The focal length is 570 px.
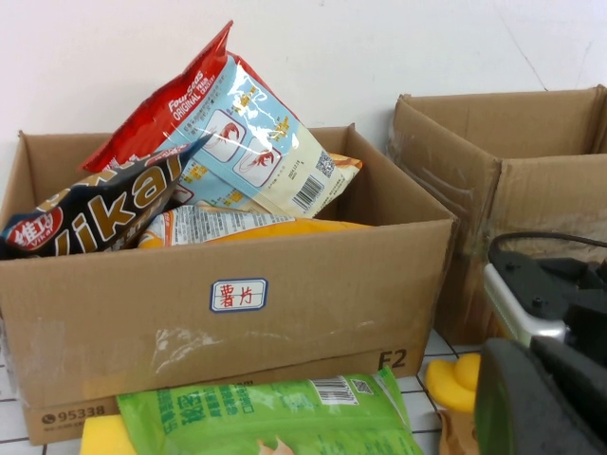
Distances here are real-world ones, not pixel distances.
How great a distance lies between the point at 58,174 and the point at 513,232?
1.273ft

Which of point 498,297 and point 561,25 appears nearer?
point 498,297

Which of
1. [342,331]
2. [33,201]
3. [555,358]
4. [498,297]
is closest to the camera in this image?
[555,358]

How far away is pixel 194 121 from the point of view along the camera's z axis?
0.439m

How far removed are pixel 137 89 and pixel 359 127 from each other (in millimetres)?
223

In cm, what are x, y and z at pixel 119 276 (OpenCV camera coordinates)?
(-10.7, 2.4, 33.9)

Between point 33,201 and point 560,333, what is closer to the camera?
point 560,333

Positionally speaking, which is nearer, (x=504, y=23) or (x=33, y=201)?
(x=33, y=201)

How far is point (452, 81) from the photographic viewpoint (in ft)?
1.950

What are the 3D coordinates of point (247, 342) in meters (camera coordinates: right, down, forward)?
(-0.037, 0.075, 0.397)

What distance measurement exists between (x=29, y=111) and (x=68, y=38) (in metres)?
0.073

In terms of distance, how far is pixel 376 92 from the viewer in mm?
578

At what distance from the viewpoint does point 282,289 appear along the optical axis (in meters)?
0.385

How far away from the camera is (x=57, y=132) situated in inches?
20.32

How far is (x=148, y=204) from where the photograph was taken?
387mm

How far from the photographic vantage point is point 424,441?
1.406ft

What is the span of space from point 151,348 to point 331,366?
0.140 metres

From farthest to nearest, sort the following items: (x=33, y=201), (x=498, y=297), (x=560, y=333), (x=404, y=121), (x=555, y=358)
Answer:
(x=404, y=121) → (x=33, y=201) → (x=498, y=297) → (x=560, y=333) → (x=555, y=358)

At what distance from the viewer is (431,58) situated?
0.575 metres

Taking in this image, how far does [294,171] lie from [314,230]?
7.9 centimetres

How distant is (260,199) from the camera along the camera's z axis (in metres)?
0.482

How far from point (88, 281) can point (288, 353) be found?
15.2cm

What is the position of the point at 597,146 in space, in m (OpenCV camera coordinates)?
(0.339, -0.101, 0.658)
